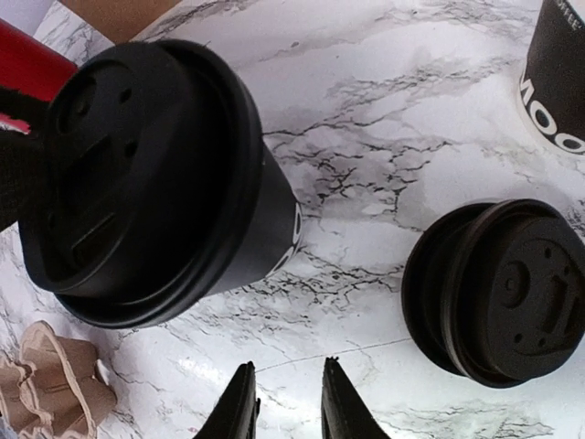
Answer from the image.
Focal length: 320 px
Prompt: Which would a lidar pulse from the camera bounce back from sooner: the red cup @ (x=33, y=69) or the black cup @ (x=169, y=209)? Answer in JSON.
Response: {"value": "the black cup"}

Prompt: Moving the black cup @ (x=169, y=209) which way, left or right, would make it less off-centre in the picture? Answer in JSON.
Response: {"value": "right"}

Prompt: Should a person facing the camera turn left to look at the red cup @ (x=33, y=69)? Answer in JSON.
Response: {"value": "no"}

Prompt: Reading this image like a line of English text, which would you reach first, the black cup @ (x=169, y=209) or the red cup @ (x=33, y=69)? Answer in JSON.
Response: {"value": "the red cup"}

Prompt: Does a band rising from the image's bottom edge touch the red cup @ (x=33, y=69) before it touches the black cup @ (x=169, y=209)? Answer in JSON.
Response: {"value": "no"}

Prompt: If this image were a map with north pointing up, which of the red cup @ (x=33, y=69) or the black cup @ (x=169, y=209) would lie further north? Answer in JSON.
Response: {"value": "the red cup"}

